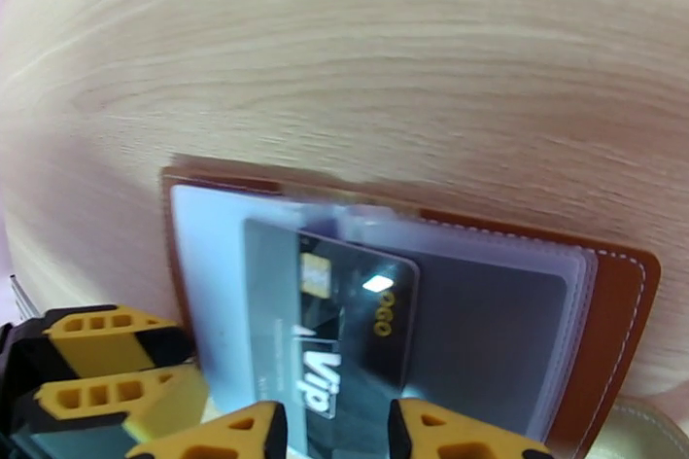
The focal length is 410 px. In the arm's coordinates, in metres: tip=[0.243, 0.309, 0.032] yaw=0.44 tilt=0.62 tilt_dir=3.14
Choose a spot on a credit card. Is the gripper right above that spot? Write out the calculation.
Credit card: at (347, 298)
Going straight down, the gripper lands at: (374, 382)
Offset right in the picture ≈ -0.010 m
Offset up in the picture ≈ 0.023 m
Picture right, in the arm's axes = (cos(yaw), sin(yaw)) = (cos(0.44), sin(0.44)) = (0.905, 0.426)
Picture up, in the arm's axes = (-sin(yaw), cos(yaw)) = (-0.426, 0.905)
Move = offset right × picture right + offset up × picture up = -0.010 × (0.905, 0.426) + 0.023 × (-0.426, 0.905) = (-0.019, 0.017) m
Target = tip + move = (0.243, 0.309) + (-0.019, 0.017) = (0.224, 0.326) m
Distance to move = √((-0.019)² + 0.017²) = 0.025 m
Lined up (within 0.02 m)? 0.025 ≥ 0.02, so no
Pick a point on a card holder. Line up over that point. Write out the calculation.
Card holder: at (616, 307)
Going straight down, the gripper lands at: (374, 382)
Offset right in the picture ≈ 0.057 m
Offset up in the picture ≈ 0.030 m
Picture right, in the arm's axes = (cos(yaw), sin(yaw)) = (cos(0.44), sin(0.44)) = (0.905, 0.426)
Picture up, in the arm's axes = (-sin(yaw), cos(yaw)) = (-0.426, 0.905)
Move = offset right × picture right + offset up × picture up = 0.057 × (0.905, 0.426) + 0.030 × (-0.426, 0.905) = (0.039, 0.051) m
Target = tip + move = (0.243, 0.309) + (0.039, 0.051) = (0.282, 0.360) m
Distance to move = √(0.039² + 0.051²) = 0.064 m
Lined up before the move (within 0.02 m)? 0.064 ≥ 0.02, so no
